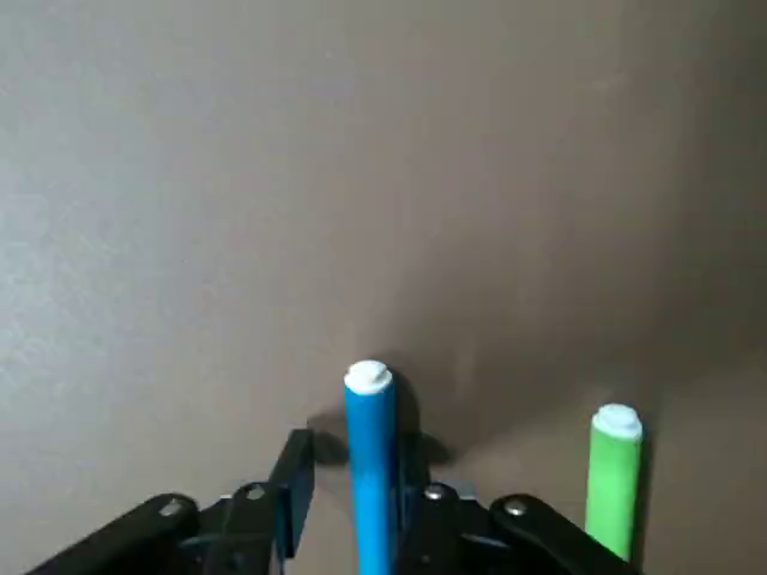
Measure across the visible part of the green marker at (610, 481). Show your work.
Physical size ≈ 1.7 cm
Edge pixels: (587, 480), (640, 483)
Size in pixels = √((640 - 587)² + (483 - 480)²) = 53 px
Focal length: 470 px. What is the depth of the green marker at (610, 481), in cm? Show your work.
Distance = focal length · physical size / size in pixels = 470 · 1.7 / 53 = 15.1 cm
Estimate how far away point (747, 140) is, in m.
0.133
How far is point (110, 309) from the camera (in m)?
0.145
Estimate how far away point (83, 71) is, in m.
0.126
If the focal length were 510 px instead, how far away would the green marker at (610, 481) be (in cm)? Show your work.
Distance = focal length · physical size / size in pixels = 510 · 1.7 / 53 = 16.4 cm
